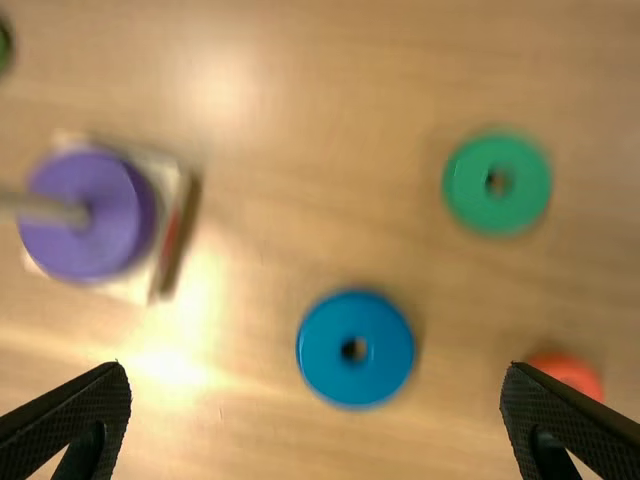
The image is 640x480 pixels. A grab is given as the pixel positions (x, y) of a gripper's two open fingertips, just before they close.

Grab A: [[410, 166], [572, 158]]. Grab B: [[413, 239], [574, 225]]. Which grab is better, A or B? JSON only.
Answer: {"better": "A", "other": "slips"}

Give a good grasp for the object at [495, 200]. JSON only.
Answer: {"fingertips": [[464, 124], [518, 249]]}

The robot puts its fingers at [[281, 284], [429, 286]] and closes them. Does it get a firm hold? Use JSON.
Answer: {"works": false, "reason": "slips"}

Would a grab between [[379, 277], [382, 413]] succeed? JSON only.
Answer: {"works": true}

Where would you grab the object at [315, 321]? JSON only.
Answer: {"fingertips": [[281, 343], [429, 346]]}

